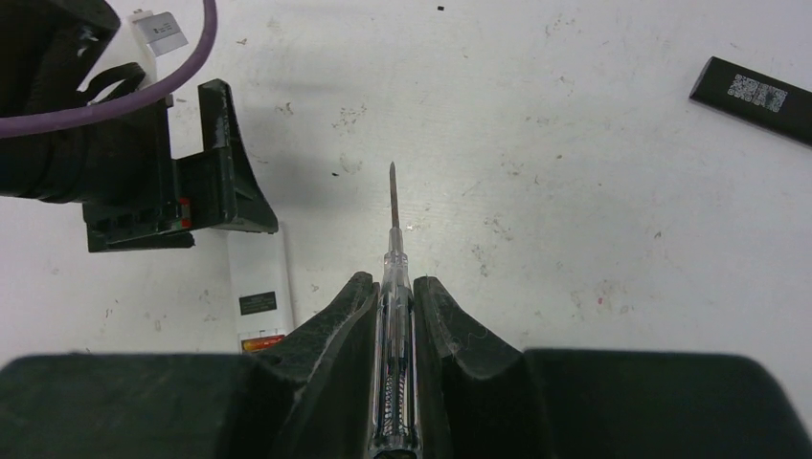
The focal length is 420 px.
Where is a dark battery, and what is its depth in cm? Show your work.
Position in the image: (734, 90)
Edges: (750, 120), (768, 77)
Apparent span = sqrt((768 - 750)**2 + (120 - 77)**2) = 47 px
True span ~ 3.6 cm
Distance from the camera = focal length * true span / apparent span = 420 * 3.6 / 47 = 32.2 cm
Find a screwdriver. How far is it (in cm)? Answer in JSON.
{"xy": [395, 420], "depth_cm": 9.6}
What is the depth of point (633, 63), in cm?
37.2
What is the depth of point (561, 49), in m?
0.384
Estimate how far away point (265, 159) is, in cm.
42.3
